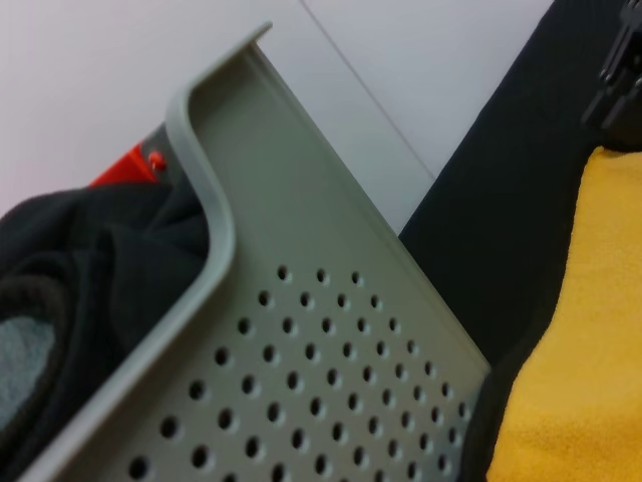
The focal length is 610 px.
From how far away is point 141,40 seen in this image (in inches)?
18.01

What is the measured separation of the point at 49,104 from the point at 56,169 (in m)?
0.046

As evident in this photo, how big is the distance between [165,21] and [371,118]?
0.190 m

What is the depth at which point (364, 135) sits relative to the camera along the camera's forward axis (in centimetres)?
53.5

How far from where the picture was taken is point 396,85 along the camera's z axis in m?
0.565

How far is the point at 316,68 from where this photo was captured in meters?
0.520

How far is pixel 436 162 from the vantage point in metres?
0.575

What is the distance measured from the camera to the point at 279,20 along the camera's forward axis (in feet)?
1.668

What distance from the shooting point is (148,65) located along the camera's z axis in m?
0.456

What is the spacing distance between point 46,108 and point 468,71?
0.387 m

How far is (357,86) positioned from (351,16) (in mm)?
66

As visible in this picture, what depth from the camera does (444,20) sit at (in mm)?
604

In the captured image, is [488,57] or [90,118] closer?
[90,118]

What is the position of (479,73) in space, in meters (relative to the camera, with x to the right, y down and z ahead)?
(0.165, -0.170, 0.613)

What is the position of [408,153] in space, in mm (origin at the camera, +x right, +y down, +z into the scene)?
(86, -83, 561)

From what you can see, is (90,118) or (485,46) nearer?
(90,118)
